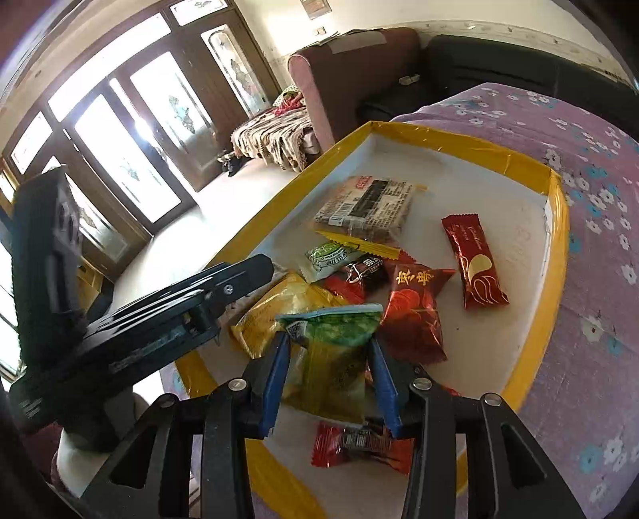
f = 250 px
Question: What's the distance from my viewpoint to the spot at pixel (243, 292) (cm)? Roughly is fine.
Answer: 13 centimeters

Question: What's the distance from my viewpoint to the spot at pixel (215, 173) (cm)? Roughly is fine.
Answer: 266 centimeters

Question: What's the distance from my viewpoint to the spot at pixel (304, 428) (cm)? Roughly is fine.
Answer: 13 centimeters

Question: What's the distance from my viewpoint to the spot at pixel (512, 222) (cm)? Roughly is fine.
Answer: 16 centimeters

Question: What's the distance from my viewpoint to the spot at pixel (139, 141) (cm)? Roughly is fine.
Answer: 163 centimeters

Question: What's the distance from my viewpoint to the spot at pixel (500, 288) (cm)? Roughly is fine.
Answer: 14 centimeters

